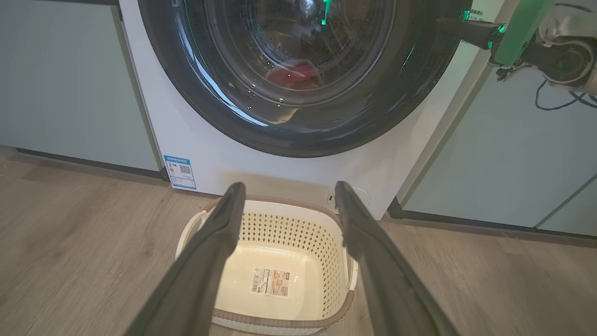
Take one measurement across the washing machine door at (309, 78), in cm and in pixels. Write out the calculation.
True size ~ 46.4 cm
Opposite edges: (170, 78), (439, 78)
Size in the image = 439 - 170 = 269 px
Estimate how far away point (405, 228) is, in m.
0.689
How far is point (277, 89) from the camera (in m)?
0.452
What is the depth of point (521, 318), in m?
0.516
